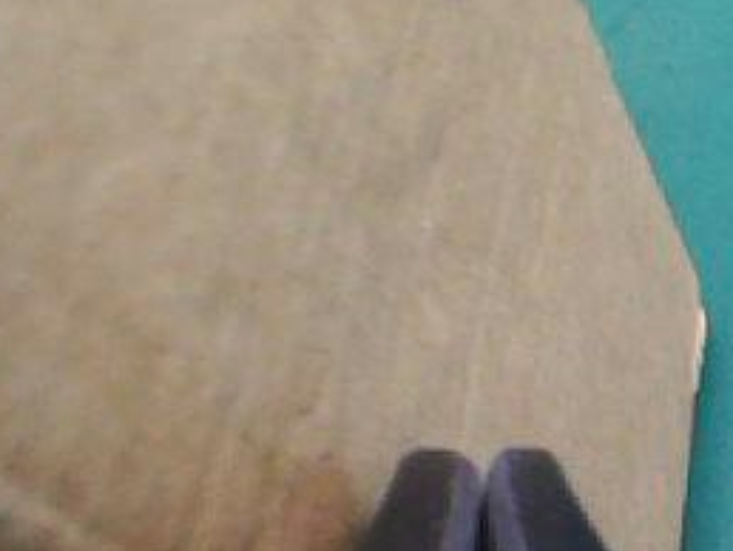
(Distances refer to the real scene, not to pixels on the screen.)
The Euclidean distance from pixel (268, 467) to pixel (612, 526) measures 4 inches.
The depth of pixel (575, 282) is 7 inches.
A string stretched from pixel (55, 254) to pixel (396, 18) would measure 2 inches.
